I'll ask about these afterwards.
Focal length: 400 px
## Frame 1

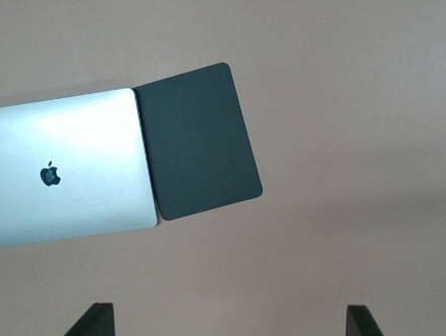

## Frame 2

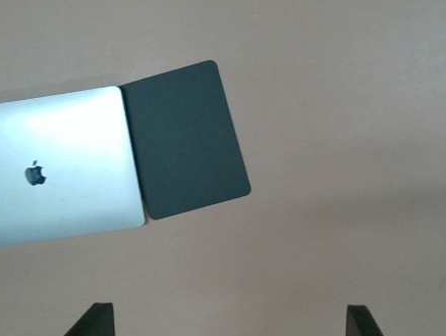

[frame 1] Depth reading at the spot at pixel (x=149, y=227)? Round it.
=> about 24 inches
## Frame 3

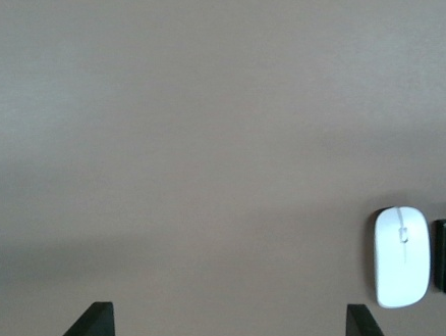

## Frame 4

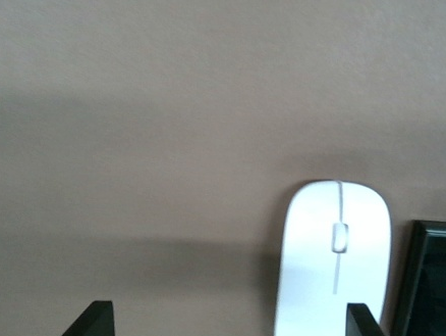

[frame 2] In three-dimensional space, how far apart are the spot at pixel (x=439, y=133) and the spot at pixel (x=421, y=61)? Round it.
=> about 4 inches
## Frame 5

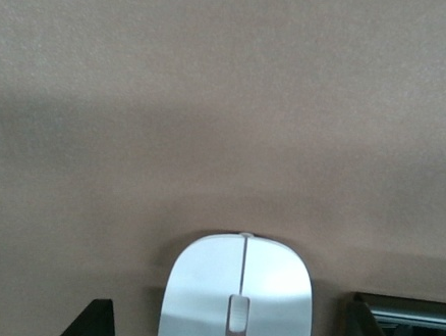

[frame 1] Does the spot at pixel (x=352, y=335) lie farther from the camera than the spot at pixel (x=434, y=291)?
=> no
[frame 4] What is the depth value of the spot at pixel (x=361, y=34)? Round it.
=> about 8 inches
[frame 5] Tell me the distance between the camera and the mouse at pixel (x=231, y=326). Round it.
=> about 6 inches
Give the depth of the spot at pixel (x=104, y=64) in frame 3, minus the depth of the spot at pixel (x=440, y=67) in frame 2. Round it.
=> -7 inches
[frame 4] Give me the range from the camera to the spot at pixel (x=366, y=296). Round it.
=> about 8 inches
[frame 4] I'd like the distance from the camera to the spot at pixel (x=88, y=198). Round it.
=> about 9 inches
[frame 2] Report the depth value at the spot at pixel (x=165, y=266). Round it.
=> about 25 inches
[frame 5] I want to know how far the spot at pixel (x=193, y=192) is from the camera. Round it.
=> about 6 inches
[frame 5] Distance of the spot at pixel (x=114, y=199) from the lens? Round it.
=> about 6 inches
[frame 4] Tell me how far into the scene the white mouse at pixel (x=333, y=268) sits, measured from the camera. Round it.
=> about 8 inches
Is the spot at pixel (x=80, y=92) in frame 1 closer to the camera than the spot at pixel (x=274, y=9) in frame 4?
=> no
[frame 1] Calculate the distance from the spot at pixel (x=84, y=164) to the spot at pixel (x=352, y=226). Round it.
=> about 16 inches
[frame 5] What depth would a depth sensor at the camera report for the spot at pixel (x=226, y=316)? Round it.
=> about 6 inches
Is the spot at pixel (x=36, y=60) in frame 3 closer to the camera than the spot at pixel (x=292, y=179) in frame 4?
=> no
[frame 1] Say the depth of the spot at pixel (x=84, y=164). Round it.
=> about 24 inches
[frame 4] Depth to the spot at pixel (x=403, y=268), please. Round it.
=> about 9 inches
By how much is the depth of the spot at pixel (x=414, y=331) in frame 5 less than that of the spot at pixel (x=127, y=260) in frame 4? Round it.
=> 3 inches
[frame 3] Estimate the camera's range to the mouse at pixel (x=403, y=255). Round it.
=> about 16 inches
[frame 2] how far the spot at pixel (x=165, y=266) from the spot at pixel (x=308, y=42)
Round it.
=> about 16 inches
